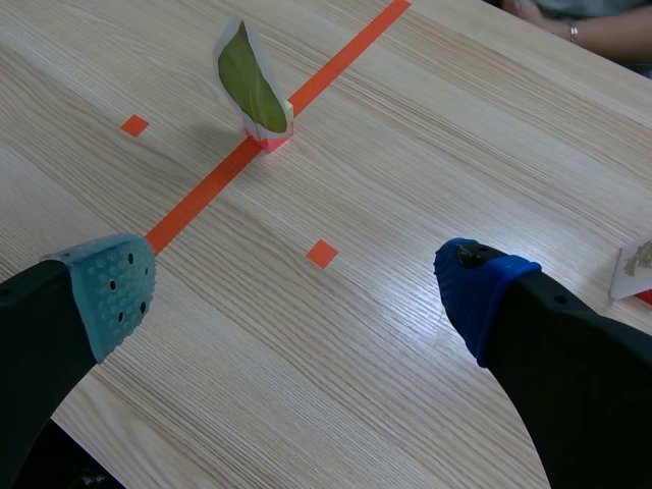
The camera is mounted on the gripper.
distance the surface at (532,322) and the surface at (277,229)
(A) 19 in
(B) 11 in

(B) 11 in

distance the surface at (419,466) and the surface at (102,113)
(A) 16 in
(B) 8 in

(A) 16 in

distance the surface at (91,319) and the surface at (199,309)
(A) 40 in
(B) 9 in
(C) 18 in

(B) 9 in

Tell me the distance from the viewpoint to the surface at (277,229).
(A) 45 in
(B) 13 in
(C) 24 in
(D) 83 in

(B) 13 in

